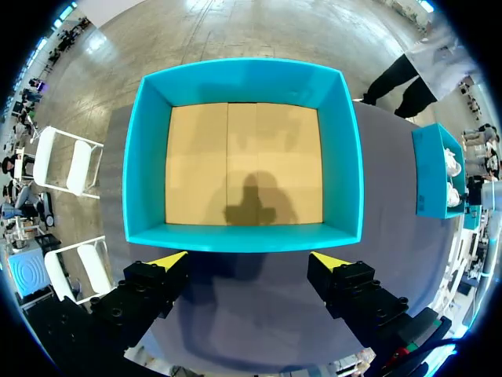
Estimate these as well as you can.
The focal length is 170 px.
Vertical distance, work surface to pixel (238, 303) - 0mm
